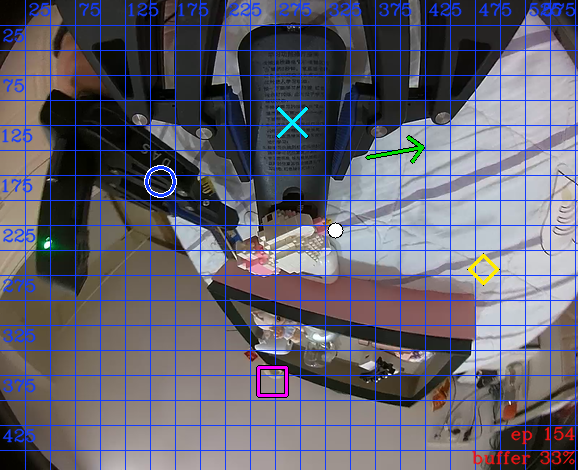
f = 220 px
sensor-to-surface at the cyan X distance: 0.087 metres
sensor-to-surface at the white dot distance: 0.183 metres
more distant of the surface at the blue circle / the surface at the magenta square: The surface at the magenta square
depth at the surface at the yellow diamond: 0.129 metres
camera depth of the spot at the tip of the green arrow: 0.110 metres
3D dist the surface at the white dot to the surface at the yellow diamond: 0.132 metres
